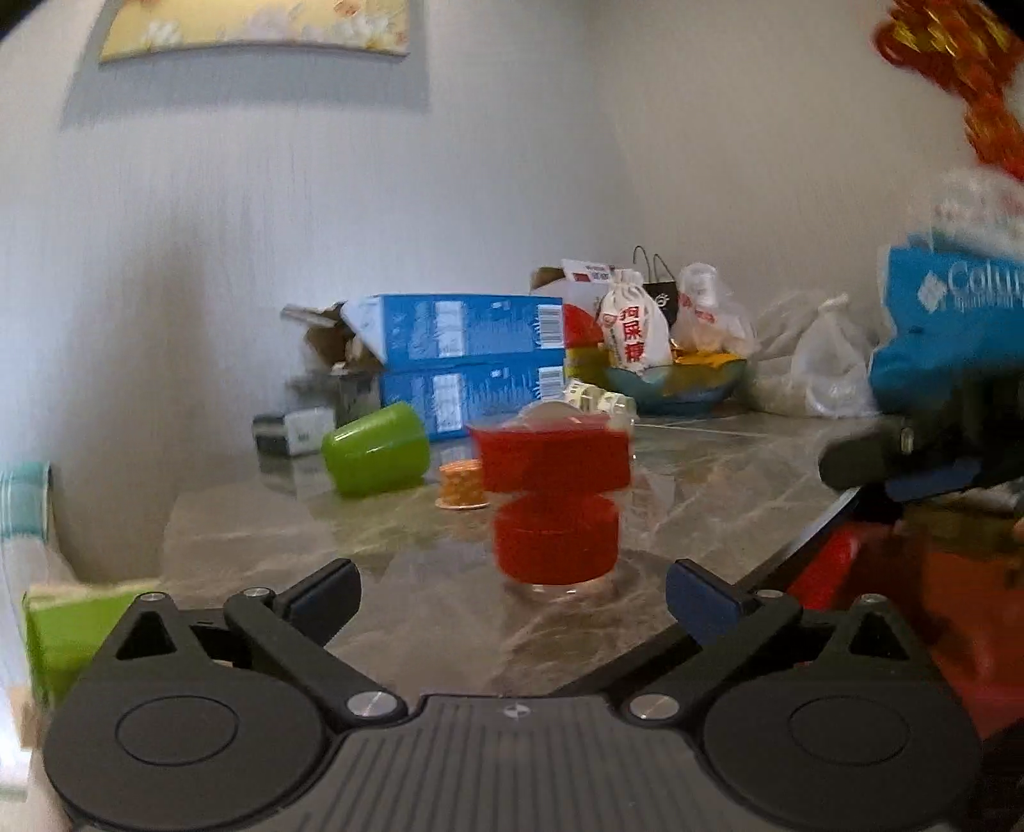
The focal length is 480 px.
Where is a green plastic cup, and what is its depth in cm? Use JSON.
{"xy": [382, 452], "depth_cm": 40.8}
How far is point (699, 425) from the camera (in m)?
0.61
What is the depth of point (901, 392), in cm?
52.5
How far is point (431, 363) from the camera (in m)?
0.64
